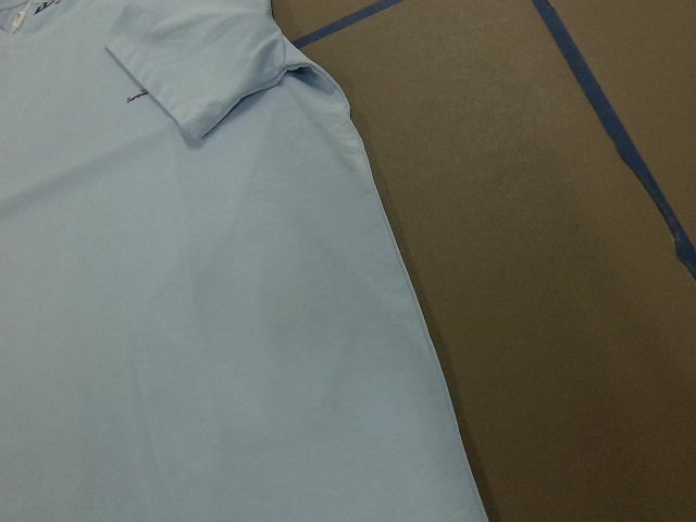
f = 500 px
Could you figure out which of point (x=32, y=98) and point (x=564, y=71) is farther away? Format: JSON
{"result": "point (x=32, y=98)"}
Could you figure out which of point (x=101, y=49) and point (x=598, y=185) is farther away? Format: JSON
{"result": "point (x=101, y=49)"}
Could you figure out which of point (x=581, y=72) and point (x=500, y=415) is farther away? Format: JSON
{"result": "point (x=581, y=72)"}
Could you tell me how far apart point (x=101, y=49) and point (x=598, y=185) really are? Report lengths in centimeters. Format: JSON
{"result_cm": 44.5}
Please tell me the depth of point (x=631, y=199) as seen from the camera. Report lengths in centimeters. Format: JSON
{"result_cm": 28.4}
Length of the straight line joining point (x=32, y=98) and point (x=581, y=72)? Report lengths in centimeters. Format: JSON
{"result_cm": 47.6}
